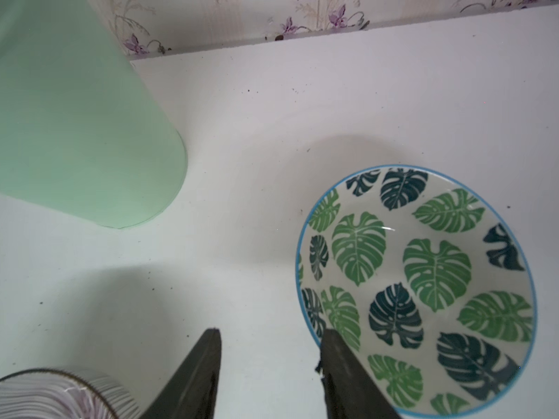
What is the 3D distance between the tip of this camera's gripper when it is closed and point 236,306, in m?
0.088

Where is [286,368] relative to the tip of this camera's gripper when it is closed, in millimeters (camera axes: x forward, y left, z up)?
(72, -10, -54)

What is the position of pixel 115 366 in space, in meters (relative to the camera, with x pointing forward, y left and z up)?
(0.163, 0.119, -0.106)

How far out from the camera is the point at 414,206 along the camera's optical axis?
173 mm

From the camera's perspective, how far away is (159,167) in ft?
0.532

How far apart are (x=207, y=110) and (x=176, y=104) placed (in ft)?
0.102

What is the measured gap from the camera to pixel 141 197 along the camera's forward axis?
16.4 centimetres

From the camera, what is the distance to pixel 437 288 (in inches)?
6.91

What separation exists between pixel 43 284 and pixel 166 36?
259 millimetres

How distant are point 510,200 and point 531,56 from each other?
0.493 feet

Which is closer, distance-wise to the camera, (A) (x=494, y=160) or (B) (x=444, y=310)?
(B) (x=444, y=310)

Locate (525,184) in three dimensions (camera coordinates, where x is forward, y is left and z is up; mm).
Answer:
(209, -204, 20)

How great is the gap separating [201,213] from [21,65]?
0.431 ft

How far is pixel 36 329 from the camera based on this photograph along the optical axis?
6.60 inches

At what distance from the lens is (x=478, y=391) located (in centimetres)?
12.4

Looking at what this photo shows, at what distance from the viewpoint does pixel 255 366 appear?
6.55 inches

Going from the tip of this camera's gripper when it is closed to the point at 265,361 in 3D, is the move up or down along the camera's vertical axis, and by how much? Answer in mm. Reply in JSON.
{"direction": "down", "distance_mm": 51}

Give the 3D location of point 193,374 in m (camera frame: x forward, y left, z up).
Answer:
(0.071, 0.027, -0.047)

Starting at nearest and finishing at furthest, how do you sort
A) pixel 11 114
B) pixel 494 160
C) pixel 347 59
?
pixel 11 114
pixel 494 160
pixel 347 59

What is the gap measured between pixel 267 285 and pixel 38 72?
0.535 feet

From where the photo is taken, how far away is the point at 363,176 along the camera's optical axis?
0.500ft

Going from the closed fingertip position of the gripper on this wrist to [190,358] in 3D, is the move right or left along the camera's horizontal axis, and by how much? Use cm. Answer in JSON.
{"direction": "left", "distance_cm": 2.5}

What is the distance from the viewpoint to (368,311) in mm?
175

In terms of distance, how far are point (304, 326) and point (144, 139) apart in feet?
0.529

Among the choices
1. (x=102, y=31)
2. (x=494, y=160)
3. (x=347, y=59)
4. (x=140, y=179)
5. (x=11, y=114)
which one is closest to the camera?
(x=11, y=114)

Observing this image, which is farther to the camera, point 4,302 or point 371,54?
point 371,54

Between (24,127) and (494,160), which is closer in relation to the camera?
(24,127)
